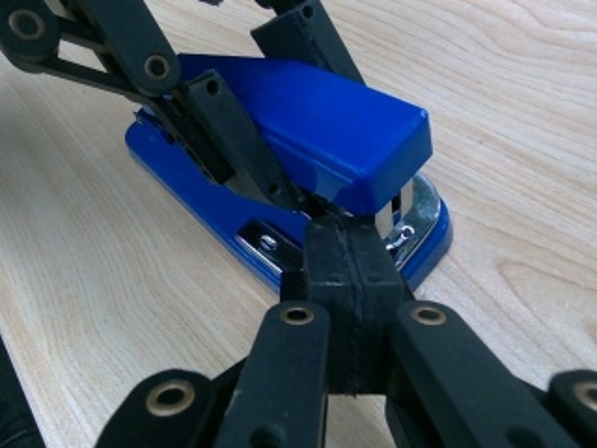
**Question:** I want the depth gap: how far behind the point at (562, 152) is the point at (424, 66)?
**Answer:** Behind the point at (562, 152), at a greater camera distance, sits the point at (424, 66), by 0.039 m.

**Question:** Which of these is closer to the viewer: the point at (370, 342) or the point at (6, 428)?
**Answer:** Checking the point at (370, 342) against the point at (6, 428), the one with less depth is the point at (370, 342).

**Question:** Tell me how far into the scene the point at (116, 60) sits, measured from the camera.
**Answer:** The range from the camera to the point at (116, 60) is 0.080 m.

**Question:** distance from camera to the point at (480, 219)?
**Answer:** The estimated depth of the point at (480, 219) from the camera is 0.133 m.

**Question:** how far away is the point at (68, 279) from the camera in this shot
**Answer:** Measured from the camera, the point at (68, 279) is 0.150 m away.

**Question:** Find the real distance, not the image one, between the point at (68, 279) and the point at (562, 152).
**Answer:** The point at (68, 279) and the point at (562, 152) are 0.184 m apart.

